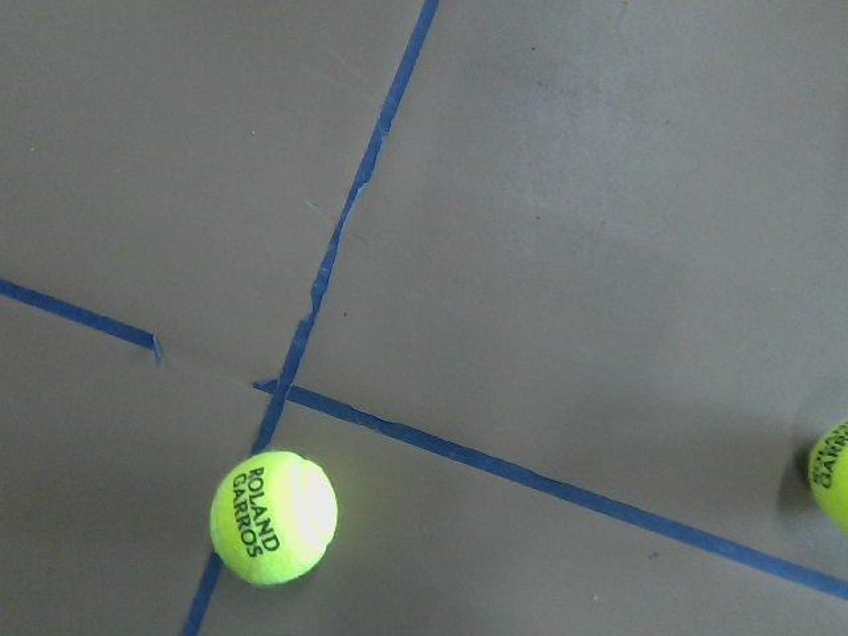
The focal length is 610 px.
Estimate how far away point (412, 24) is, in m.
0.417
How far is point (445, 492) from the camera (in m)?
0.373
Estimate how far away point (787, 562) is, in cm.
35.8
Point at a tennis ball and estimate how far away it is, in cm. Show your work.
Location: (272, 516)
Edges: (218, 490), (326, 544)
Size in pixels = sqrt((326 - 218)^2 + (544 - 490)^2) = 121 px
True size ≈ 6.4 cm
Depth = focal length * true size / size in pixels = 610 * 6.4 / 121 = 32.3 cm
